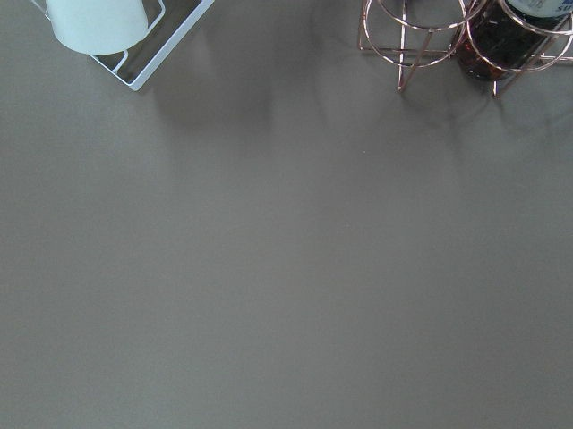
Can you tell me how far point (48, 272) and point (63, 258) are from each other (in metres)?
0.020

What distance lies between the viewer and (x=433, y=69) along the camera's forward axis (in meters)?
0.410

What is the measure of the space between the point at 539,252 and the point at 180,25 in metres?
0.416

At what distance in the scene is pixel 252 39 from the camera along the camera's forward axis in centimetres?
43.1

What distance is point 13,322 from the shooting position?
0.420m

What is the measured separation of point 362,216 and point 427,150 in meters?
0.090

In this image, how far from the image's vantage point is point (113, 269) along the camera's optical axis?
1.370ft

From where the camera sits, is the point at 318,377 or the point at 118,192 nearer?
the point at 318,377

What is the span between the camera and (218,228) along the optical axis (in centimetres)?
41.3

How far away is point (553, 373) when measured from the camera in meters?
0.371

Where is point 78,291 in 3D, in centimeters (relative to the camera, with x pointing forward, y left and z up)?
(41.8, 20.9, -7.5)

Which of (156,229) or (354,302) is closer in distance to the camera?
(354,302)

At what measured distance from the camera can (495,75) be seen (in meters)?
0.388

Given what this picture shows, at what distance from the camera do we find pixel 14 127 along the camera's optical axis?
0.444m

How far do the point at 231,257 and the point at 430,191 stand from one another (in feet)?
0.663

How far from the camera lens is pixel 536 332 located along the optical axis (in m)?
0.376

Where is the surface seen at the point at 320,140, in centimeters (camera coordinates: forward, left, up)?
(41.3, -3.3, 7.6)

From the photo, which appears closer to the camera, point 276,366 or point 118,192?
point 276,366

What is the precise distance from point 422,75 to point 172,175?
10.57 inches

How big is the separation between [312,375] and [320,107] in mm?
260

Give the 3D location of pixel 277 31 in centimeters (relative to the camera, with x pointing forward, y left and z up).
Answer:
(42.9, 1.0, 19.1)
